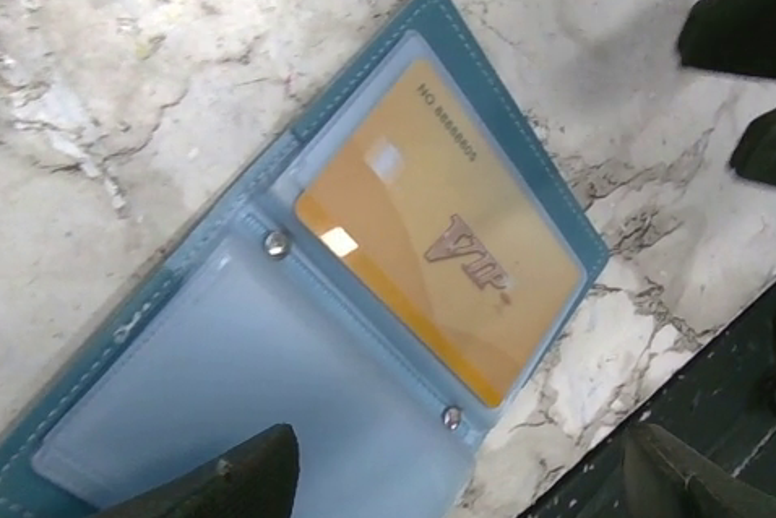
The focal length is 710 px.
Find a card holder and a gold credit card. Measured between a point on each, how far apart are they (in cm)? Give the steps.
Card holder: at (351, 310), depth ~ 17.4 cm
Gold credit card: at (418, 208), depth ~ 18.2 cm
Difference across the image ~ 3.1 cm
Depth difference = 18.2 - 17.4 = 0.8 cm
Total distance = sqrt(difference across the image**2 + depth difference**2) = sqrt(3.1**2 + 0.8**2) = 3.2 cm
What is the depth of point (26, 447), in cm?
13.5
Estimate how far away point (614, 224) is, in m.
0.248
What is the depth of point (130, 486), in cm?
14.6
